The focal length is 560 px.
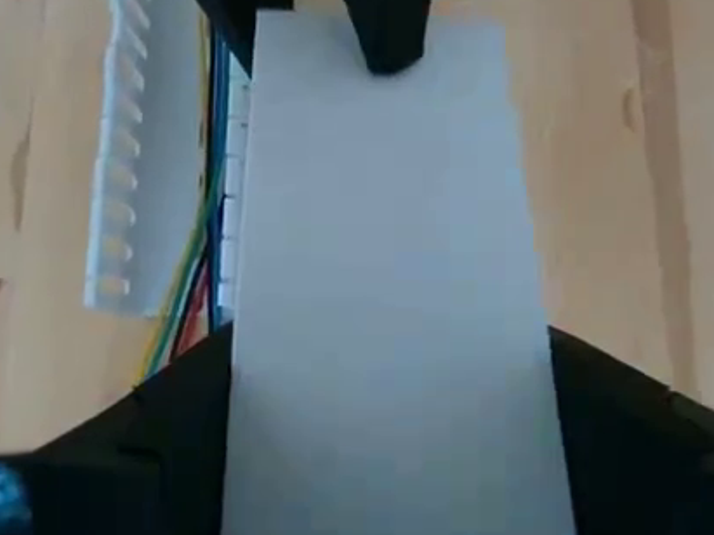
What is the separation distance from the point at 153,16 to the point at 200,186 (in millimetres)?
85

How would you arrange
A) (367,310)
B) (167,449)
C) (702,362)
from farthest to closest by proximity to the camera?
1. (702,362)
2. (367,310)
3. (167,449)

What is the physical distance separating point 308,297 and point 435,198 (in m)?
0.03

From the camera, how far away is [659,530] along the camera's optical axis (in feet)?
0.23

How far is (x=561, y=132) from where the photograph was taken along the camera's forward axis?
235 mm

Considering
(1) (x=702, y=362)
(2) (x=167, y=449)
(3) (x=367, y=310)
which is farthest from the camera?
(1) (x=702, y=362)

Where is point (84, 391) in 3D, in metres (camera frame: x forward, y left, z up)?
(0.221, 0.108, -0.049)

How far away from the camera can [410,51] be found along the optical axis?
4.01 inches

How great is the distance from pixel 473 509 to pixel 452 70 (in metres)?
0.07

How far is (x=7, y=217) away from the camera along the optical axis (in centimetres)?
23.4

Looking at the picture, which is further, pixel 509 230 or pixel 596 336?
pixel 596 336

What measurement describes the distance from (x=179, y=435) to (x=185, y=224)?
0.18 m

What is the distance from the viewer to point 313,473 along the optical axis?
0.08 m

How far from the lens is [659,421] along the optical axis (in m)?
0.07

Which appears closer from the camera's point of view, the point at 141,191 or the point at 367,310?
the point at 367,310

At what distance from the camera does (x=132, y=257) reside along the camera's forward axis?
0.23 meters

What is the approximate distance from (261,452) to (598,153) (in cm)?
20.5

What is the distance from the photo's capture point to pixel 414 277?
3.54 inches

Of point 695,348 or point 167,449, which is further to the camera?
point 695,348

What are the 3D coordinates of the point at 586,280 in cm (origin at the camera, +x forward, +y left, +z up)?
(22.4, -8.9, -0.5)

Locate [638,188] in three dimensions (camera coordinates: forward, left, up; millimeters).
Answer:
(231, -113, 32)

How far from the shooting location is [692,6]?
244mm
